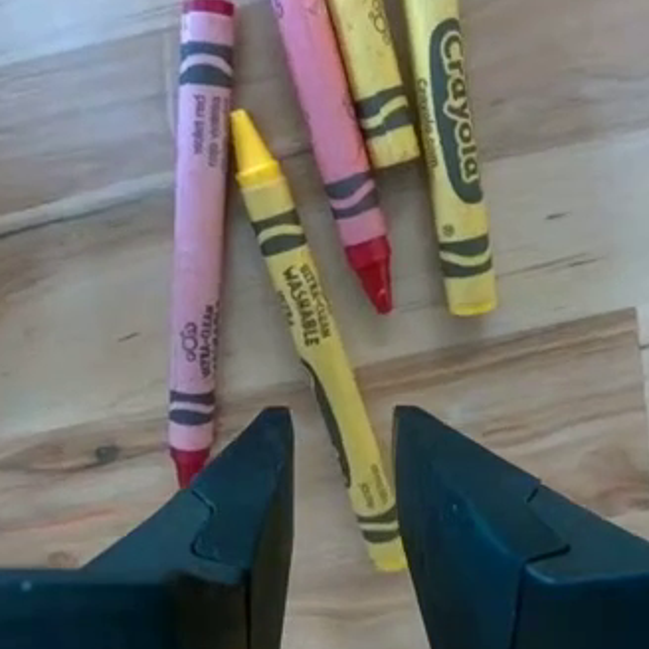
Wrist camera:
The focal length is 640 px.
Prompt: If this photo were flipped top-to-bottom, would the pink-red crayon near x=331, y=147 appear to the right or left of the pink crayon near x=202, y=107?
Response: right

Prompt: Sweeping your eyes across the image from left to right, which do you reach first, the pink crayon near x=202, y=107 or the pink-red crayon near x=331, y=147?
Response: the pink crayon

